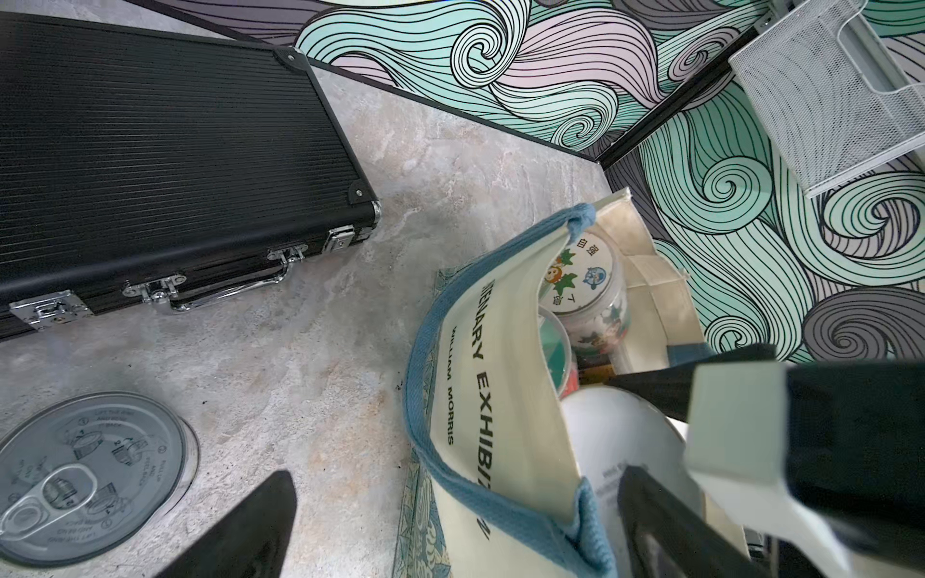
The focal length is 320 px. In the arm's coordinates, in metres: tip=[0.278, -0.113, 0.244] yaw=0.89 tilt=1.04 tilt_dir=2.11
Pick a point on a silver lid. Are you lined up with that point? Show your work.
Silver lid: pixel (101, 458)
Spot straight below the gripper: (317, 475)
Offset right in the picture ≈ -0.121 m
Offset up in the picture ≈ 0.008 m
Picture right, in the arm's axes = (cos(yaw), sin(yaw)) = (cos(0.89), sin(0.89)) = (0.629, 0.777)
Picture up, in the arm's axes = (-sin(yaw), cos(yaw)) = (-0.777, 0.629)
Move = offset right * picture right + offset up * picture up = -0.121 * (0.629, 0.777) + 0.008 * (-0.777, 0.629) = (-0.082, -0.089) m
New position = tip + move = (0.278, -0.113) + (-0.082, -0.089) = (0.196, -0.202) m
Length of the move = sqrt((-0.082)^2 + (-0.089)^2) = 0.121 m
Lined up (within 0.02 m)? 0.121 >= 0.02, so no
